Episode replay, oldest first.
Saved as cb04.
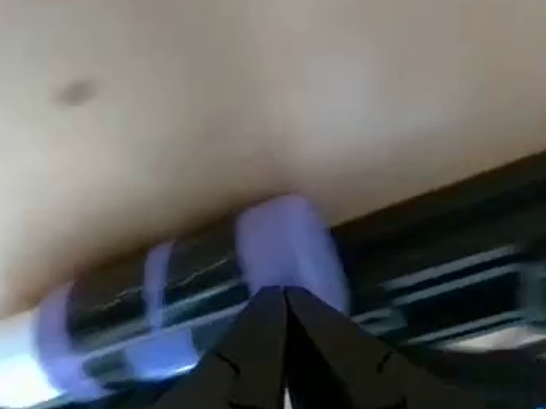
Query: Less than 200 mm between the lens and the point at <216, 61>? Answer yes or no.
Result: yes
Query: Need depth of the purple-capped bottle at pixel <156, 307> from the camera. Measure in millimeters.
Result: 126 mm
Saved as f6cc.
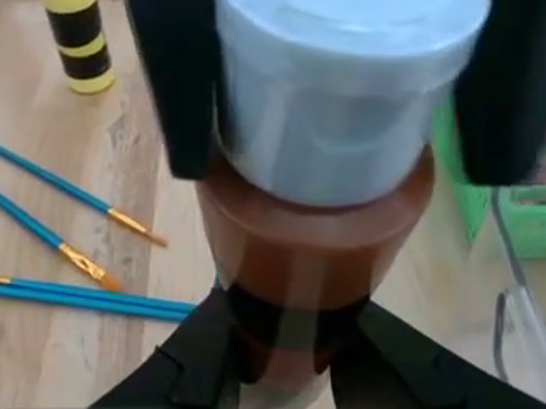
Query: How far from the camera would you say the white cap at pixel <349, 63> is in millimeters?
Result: 47 mm
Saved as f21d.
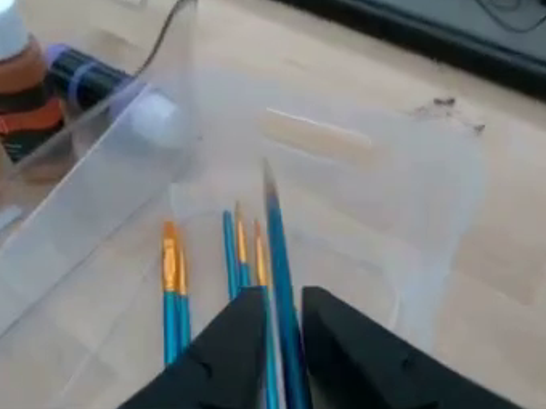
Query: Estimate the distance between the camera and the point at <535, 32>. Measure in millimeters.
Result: 2043 mm
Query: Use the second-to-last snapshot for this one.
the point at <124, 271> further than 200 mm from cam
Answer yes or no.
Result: yes
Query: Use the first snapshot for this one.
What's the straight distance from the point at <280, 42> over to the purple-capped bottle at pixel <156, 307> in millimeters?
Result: 69 mm
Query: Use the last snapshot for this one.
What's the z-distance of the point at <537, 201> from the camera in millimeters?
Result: 297 mm
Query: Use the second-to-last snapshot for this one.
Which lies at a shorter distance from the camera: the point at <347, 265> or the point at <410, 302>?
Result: the point at <347, 265>
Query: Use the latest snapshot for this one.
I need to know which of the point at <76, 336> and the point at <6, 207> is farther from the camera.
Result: the point at <6, 207>
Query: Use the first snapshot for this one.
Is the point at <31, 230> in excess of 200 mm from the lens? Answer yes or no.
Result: no
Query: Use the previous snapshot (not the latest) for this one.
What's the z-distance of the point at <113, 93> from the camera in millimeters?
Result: 368 mm
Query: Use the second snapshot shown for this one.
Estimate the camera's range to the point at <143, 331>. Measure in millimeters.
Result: 250 mm
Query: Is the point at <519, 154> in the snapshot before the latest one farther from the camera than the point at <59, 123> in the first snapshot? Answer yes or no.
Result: no
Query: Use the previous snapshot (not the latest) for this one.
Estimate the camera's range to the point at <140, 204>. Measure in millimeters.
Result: 302 mm
